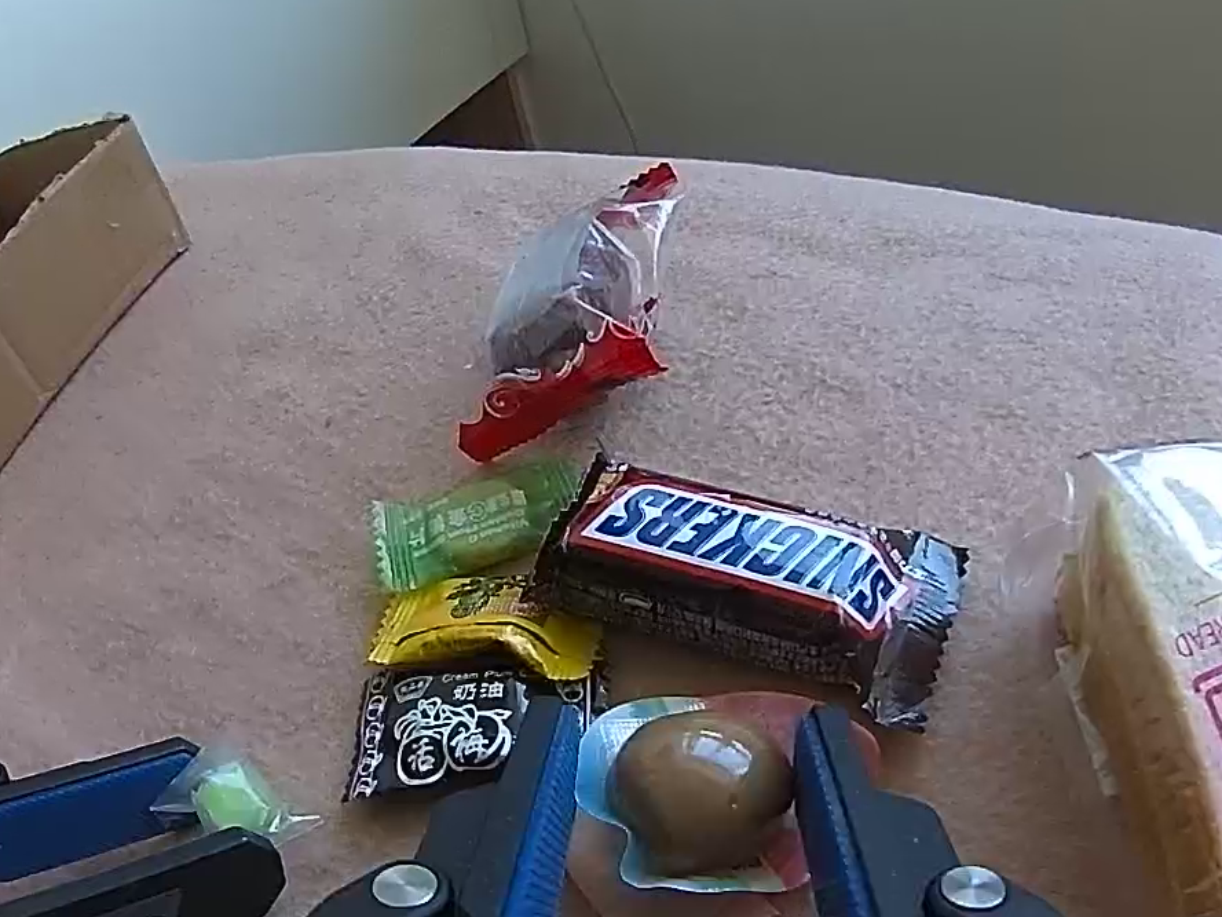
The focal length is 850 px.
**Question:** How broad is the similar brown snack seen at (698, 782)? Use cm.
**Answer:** 2.4 cm.

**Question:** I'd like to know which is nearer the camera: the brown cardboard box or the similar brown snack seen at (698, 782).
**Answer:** The similar brown snack.

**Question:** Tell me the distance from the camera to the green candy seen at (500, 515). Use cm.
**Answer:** 17.6 cm.

